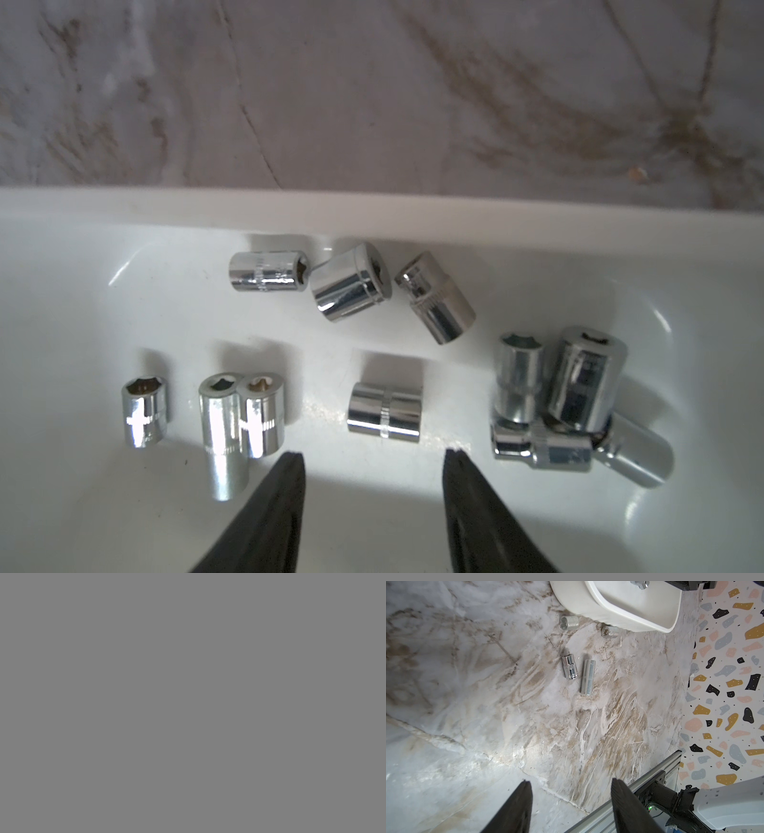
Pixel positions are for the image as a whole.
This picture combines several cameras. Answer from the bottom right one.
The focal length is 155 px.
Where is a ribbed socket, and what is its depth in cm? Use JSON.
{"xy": [569, 667], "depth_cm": 19.7}
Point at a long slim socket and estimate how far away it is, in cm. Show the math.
Position in the image: (588, 677)
Endpoints: (585, 694), (590, 659)
Apparent span = √((590 - 585)² + (694 - 659)²) = 35 px
True span ≈ 4.7 cm
Distance = focal length × true span / apparent span = 155 × 4.7 / 35 = 20.8 cm
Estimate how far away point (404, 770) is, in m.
0.121
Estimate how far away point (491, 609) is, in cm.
14.4
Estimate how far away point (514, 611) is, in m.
0.158
